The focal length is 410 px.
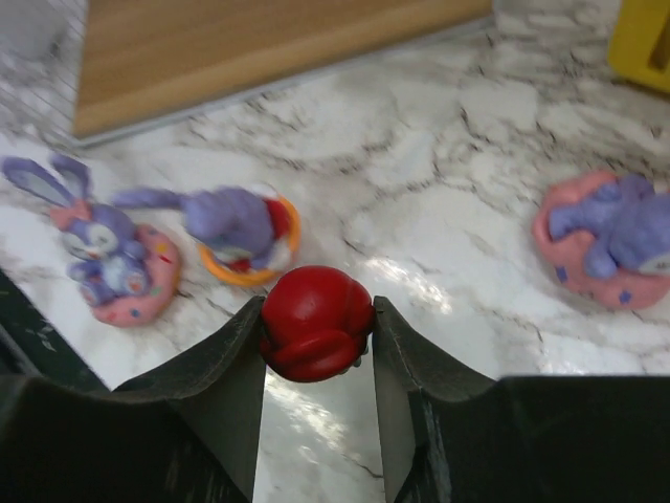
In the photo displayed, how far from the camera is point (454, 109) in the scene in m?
0.230

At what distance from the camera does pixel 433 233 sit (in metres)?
0.212

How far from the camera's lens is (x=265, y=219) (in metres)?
0.171

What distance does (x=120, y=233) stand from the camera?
0.221m

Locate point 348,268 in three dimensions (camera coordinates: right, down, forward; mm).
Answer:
(5, 8, 219)

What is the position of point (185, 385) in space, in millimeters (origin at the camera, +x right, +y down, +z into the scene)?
(-28, 24, 75)

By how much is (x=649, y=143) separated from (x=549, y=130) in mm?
45

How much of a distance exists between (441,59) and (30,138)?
316 millimetres

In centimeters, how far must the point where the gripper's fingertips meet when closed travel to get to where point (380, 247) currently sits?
7.8

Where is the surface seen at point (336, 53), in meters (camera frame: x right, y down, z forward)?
(-0.001, -0.122, 0.250)

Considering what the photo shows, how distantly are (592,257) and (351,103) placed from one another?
0.522ft

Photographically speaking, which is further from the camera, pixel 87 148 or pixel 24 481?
pixel 87 148

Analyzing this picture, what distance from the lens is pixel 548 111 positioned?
215mm

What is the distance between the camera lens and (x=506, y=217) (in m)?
0.205

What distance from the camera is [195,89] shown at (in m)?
0.271

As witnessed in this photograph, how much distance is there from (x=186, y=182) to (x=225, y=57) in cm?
8.8

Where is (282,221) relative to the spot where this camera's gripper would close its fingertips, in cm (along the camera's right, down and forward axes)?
(-1.8, -3.4, 3.1)

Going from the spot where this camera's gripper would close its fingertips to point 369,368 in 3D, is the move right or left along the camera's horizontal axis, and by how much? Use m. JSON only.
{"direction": "right", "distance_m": 0.021}

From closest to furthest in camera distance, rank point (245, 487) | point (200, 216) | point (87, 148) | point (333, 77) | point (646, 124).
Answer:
1. point (245, 487)
2. point (200, 216)
3. point (646, 124)
4. point (333, 77)
5. point (87, 148)

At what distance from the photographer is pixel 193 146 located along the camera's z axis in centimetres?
27.4

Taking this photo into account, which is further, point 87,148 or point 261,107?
point 87,148

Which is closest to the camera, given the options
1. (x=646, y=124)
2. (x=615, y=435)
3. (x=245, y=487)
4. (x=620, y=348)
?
(x=615, y=435)

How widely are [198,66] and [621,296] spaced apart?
276 mm

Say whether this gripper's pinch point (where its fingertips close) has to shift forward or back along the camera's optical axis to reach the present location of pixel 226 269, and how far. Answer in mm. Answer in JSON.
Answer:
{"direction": "forward", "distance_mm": 40}

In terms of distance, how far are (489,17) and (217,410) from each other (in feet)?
0.834

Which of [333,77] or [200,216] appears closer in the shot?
[200,216]

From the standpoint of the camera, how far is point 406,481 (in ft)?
0.224
